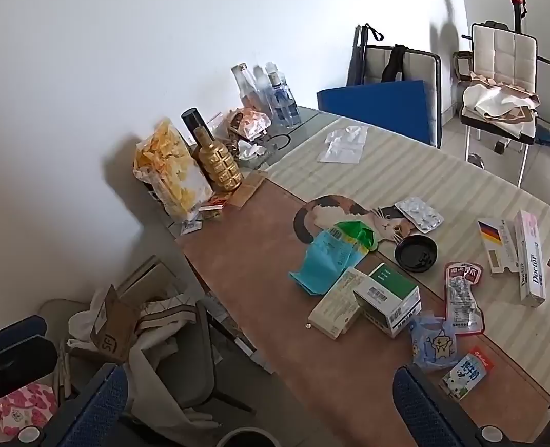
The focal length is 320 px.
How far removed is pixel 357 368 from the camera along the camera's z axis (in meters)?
0.496

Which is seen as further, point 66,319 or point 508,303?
point 66,319

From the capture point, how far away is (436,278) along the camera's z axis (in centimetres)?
55.9

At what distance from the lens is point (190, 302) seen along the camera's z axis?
3.359 feet

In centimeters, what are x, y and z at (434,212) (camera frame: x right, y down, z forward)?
(36.4, -3.6, 65.9)

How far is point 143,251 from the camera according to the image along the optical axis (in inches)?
43.65

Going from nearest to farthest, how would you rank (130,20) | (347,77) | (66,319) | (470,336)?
(470,336), (130,20), (66,319), (347,77)

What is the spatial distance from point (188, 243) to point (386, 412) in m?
0.663

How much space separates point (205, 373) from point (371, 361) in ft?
1.982

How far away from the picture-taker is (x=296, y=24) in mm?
1064

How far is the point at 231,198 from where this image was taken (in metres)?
0.923

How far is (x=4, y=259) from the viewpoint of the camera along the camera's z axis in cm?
76.2

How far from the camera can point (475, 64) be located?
139.8cm

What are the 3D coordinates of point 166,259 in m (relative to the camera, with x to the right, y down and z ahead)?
(-0.426, 0.136, 1.186)

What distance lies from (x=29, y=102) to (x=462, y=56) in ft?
7.938

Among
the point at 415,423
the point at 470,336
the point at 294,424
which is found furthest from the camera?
the point at 294,424

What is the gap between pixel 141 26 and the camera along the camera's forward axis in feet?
2.488

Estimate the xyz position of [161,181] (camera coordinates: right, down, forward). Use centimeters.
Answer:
(-30.1, -12.0, 81.2)

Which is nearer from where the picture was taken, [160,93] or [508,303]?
[508,303]

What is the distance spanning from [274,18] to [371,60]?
1.656 ft

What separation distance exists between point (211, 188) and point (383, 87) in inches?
32.37

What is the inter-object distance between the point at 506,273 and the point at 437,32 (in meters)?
1.807

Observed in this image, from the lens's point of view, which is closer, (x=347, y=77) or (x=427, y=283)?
(x=427, y=283)
